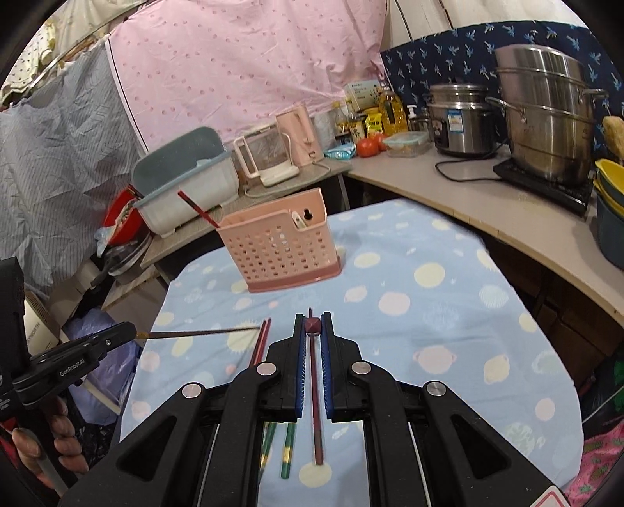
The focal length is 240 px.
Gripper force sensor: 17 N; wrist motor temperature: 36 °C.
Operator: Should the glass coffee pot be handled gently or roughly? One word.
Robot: Gently
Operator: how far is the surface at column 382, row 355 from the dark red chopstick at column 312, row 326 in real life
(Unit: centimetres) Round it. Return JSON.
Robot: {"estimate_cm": 20}
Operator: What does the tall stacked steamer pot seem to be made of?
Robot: It seems to be made of shiny metal, likely stainless steel.
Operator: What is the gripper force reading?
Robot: The gripper force reading is 17 N.
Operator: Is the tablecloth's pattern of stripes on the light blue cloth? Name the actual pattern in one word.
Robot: Dots
